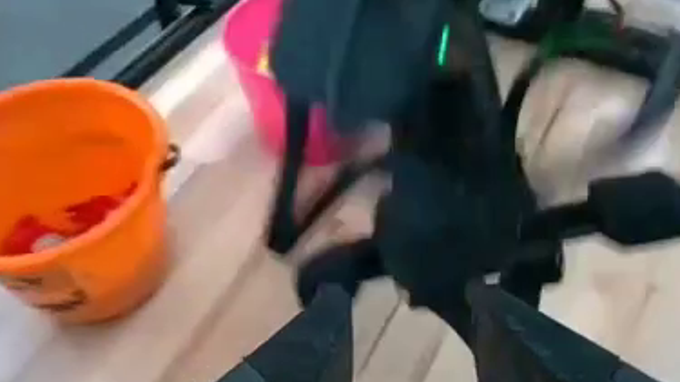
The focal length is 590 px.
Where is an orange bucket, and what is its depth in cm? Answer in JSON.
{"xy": [58, 142], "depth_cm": 45.9}
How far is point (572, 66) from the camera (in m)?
0.66
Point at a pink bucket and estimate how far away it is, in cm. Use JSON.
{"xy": [252, 20], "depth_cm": 54.3}
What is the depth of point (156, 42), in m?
0.65
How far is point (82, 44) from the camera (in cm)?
201.9
